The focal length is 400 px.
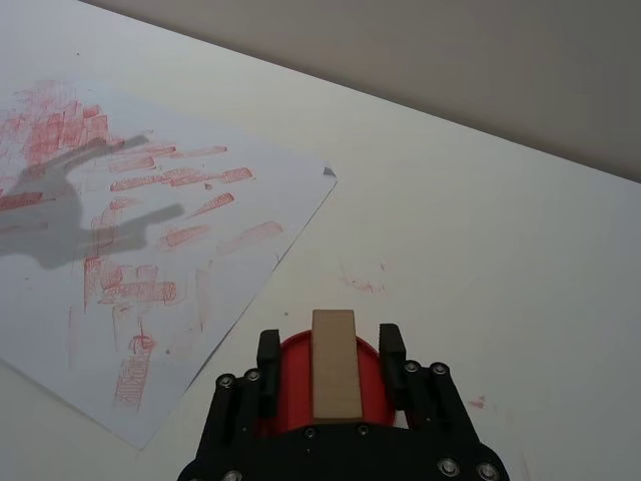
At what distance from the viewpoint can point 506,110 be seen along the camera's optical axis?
1.009ft

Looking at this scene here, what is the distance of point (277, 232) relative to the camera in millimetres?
252

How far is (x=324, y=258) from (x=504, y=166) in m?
0.156

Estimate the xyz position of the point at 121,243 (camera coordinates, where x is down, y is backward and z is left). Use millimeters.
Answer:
(1, -244, 122)

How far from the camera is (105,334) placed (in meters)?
0.207

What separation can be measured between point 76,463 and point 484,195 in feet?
0.905

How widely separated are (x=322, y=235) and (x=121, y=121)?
0.199 m

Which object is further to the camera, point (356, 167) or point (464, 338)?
point (356, 167)

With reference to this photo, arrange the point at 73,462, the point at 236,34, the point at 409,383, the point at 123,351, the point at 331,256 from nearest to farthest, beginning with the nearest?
the point at 409,383 < the point at 73,462 < the point at 123,351 < the point at 331,256 < the point at 236,34

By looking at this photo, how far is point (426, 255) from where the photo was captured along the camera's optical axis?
24.6 centimetres

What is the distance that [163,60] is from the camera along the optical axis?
37.2cm

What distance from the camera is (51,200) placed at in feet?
0.863

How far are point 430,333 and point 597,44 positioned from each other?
0.213 metres

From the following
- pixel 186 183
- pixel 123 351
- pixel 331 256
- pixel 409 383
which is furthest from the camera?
pixel 186 183

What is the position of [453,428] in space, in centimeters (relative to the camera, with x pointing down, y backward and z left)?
(5.9, -12.2, -4.2)

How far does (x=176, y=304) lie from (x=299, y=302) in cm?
6.9

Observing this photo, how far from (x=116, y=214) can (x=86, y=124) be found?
111mm

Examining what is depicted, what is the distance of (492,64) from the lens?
0.290 m

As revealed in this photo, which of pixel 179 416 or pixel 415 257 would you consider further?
pixel 415 257

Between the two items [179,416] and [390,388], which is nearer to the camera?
[390,388]

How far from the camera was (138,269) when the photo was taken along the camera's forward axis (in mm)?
232

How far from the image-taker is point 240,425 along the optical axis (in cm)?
12.3

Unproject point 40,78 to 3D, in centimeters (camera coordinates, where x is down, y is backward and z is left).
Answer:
(-14.7, -35.5, 25.3)
